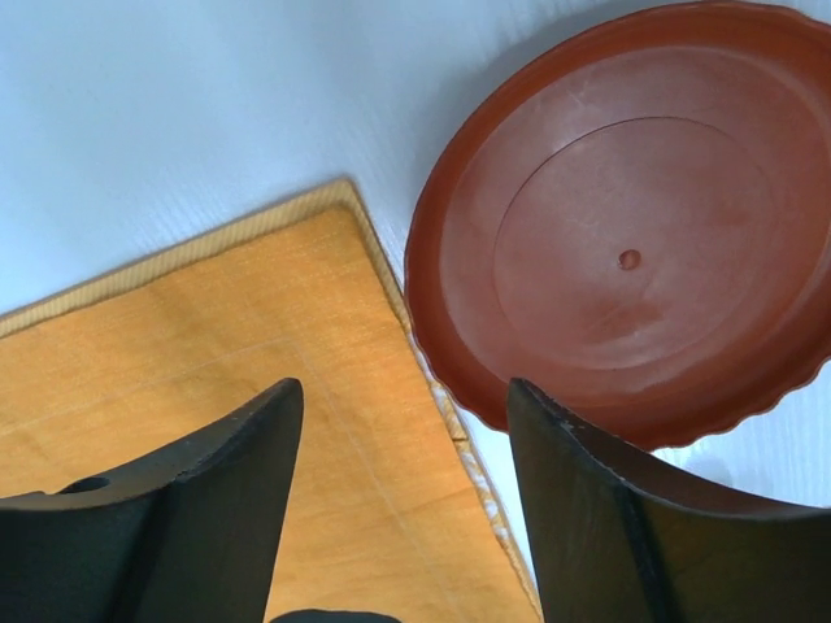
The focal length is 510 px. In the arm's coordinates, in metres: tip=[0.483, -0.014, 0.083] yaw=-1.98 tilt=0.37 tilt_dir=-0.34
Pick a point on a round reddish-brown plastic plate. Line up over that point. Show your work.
Round reddish-brown plastic plate: pixel (618, 240)
Where the gripper would land: (408, 304)
Offset right in the image ~ 0.079 m
Offset up in the image ~ 0.024 m
Image right, in the arm's axes = (cos(yaw), sin(yaw)) = (cos(-1.98), sin(-1.98)) = (-0.398, -0.917)
Image up, in the arm's axes = (-sin(yaw), cos(yaw)) = (0.917, -0.398)
Move = offset right * image right + offset up * image up = 0.079 * (-0.398, -0.917) + 0.024 * (0.917, -0.398) = (-0.009, -0.082) m
Goal = tip + move = (0.483, -0.014) + (-0.009, -0.082) = (0.474, -0.096) m
Distance to move = sqrt((-0.009)**2 + (-0.082)**2) = 0.082 m
Lined up before the move (within 0.02 m)? 0.082 >= 0.02, so no
